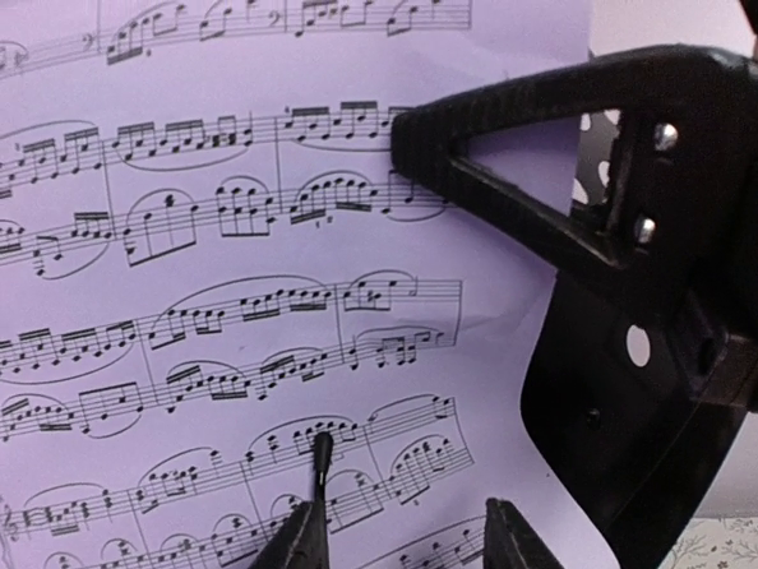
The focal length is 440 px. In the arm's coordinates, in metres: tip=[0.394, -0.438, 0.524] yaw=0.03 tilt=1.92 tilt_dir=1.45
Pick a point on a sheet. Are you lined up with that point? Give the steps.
Sheet: pixel (227, 283)
Going straight down, the gripper lands at: (405, 520)
Offset right in the picture ≈ -0.019 m
Offset up in the picture ≈ 0.012 m
Picture right, in the arm's axes = (cos(yaw), sin(yaw)) = (cos(0.03), sin(0.03)) = (1.000, 0.030)
Picture up, in the arm's axes = (-sin(yaw), cos(yaw)) = (-0.030, 1.000)
Move = offset right * picture right + offset up * picture up = -0.019 * (1.000, 0.030) + 0.012 * (-0.030, 1.000) = (-0.019, 0.011) m
Goal = tip + move = (0.394, -0.438) + (-0.019, 0.011) = (0.375, -0.427) m
Length of the move = sqrt((-0.019)^2 + 0.011^2) = 0.022 m
Lined up (within 0.02 m)? 0.022 >= 0.02, so no
